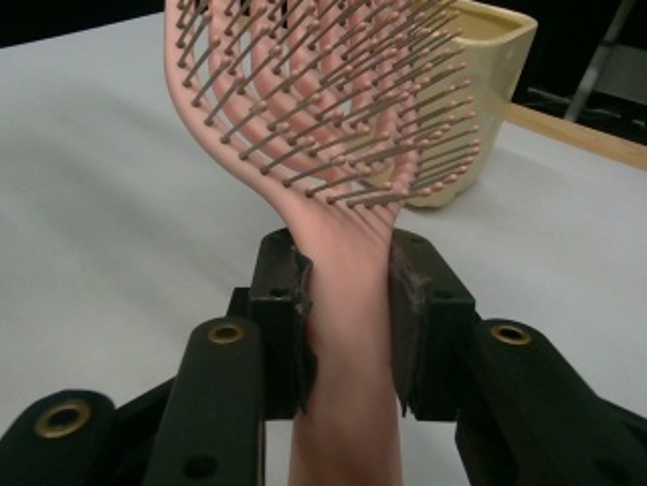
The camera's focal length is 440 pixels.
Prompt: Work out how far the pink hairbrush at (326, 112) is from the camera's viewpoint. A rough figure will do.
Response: 8 cm

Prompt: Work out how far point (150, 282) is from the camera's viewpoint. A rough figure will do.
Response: 23 cm

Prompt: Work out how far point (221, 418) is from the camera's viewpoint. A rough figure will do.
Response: 5 cm

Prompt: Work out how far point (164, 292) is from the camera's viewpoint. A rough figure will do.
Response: 22 cm

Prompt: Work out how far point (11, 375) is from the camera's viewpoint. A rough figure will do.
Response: 18 cm

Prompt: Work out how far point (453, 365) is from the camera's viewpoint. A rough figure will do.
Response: 8 cm

